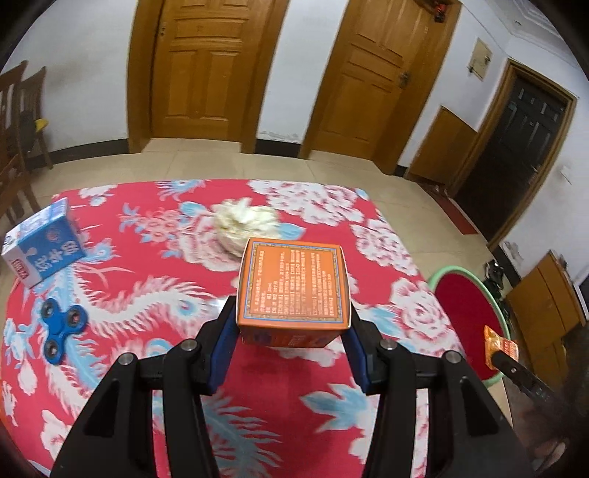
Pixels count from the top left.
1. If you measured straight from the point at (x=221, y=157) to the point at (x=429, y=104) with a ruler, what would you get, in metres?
1.82 metres.
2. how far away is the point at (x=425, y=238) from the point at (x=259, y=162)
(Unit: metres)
1.29 metres.
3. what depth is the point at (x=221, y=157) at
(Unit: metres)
1.47 metres.
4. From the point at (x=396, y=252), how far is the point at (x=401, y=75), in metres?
2.06 metres.
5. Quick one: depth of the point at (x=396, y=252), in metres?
0.31 metres.
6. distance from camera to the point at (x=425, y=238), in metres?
1.40 metres.
